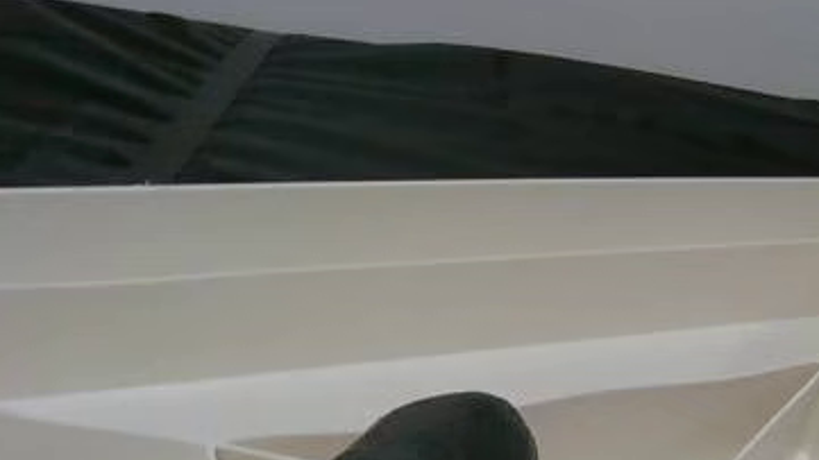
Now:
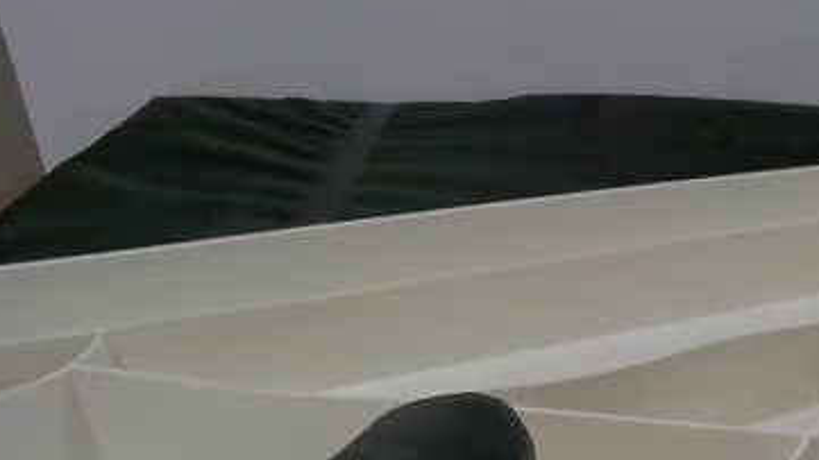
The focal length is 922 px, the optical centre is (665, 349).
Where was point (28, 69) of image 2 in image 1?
out of view
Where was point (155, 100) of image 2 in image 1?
out of view
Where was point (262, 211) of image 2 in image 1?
[90, 154]
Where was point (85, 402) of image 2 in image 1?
out of view
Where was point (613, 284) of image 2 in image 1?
[499, 299]
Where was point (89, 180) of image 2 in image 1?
out of view
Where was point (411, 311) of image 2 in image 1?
[243, 318]
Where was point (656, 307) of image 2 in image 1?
[547, 329]
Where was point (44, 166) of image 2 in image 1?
out of view
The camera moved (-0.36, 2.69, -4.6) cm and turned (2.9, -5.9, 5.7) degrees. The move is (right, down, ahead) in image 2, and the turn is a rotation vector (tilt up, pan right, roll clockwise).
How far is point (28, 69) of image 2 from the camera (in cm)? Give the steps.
In image 1: out of view, so can't triangulate
Depth: about 54.8 cm
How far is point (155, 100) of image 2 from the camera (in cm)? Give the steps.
In image 1: out of view, so can't triangulate
Depth: about 55.6 cm
